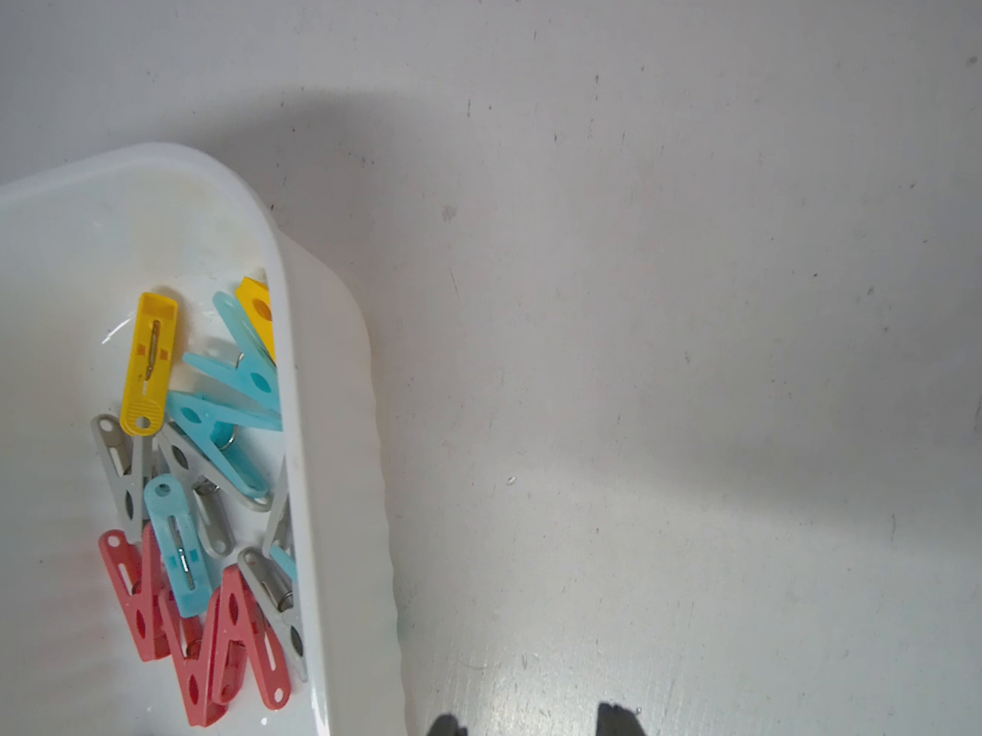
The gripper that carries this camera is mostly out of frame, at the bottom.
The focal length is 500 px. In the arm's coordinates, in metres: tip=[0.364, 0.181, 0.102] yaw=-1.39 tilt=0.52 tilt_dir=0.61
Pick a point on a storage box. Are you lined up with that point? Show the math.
Storage box: at (7, 367)
Where the gripper would land: (546, 590)
Offset right in the picture ~ -0.209 m
Offset up in the picture ~ 0.076 m
Picture right, in the arm's axes = (cos(yaw), sin(yaw)) = (cos(-1.39), sin(-1.39)) = (0.180, -0.984)
Picture up, in the arm's axes = (-sin(yaw), cos(yaw)) = (0.984, 0.180)
Move = offset right * picture right + offset up * picture up = -0.209 * (0.180, -0.984) + 0.076 * (0.984, 0.180) = (0.037, 0.219) m
New position = tip + move = (0.364, 0.181) + (0.037, 0.219) = (0.401, 0.400) m
Length of the move = sqrt(0.037**2 + 0.219**2) = 0.222 m
Lined up (within 0.02 m)? 0.222 >= 0.02, so no
